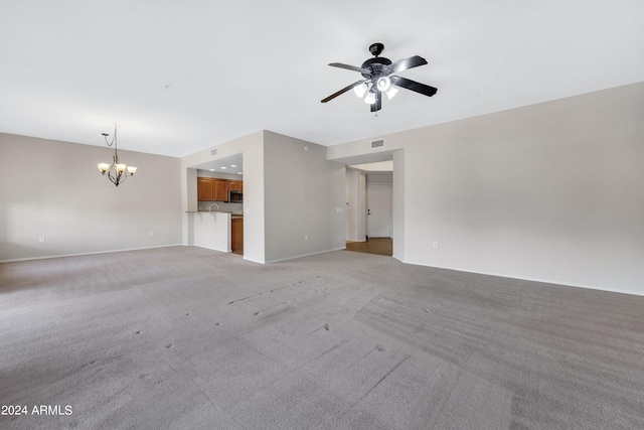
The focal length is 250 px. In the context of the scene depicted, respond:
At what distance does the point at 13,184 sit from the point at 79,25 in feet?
18.4

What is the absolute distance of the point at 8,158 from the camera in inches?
210

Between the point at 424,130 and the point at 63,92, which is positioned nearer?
the point at 63,92

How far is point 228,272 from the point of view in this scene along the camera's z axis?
4473 mm

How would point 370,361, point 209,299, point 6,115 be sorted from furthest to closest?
point 6,115 > point 209,299 > point 370,361

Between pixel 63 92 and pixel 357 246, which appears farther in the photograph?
pixel 357 246

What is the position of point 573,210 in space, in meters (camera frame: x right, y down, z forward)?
(3.68, -0.06, 3.68)

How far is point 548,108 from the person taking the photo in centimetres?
381

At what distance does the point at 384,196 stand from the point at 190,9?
8.58 m

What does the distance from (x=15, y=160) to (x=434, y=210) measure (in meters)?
8.86

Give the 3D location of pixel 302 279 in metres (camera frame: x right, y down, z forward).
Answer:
(-0.31, 1.03, 4.01)

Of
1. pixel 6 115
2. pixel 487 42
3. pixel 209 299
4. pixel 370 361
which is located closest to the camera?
pixel 370 361

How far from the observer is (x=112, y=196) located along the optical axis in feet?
21.7

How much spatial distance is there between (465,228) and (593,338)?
2470 mm

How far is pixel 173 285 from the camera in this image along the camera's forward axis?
373 cm

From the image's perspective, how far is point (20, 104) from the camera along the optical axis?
12.6 ft

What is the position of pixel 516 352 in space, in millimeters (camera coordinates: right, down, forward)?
(1571, 1112, 2027)

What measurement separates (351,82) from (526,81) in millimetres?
2239

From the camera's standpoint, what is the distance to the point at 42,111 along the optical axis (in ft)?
13.5

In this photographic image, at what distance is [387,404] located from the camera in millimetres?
1486

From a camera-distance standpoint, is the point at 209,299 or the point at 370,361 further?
the point at 209,299

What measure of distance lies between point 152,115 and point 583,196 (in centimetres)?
689

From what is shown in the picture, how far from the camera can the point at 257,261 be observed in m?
5.36
